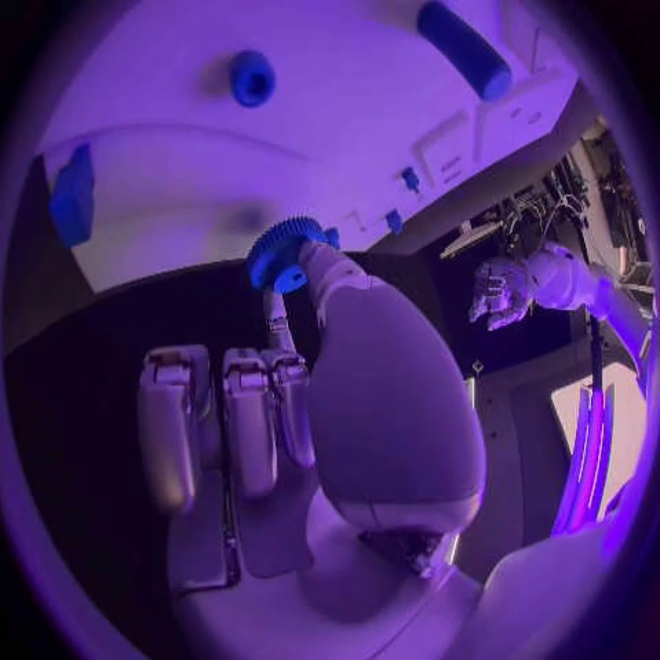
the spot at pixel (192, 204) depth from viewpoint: 8.1 cm
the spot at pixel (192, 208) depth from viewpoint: 8.4 cm
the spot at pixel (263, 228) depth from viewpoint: 14.5 cm
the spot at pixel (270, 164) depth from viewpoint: 8.9 cm
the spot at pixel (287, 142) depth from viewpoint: 7.9 cm
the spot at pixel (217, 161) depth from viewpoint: 6.8 cm
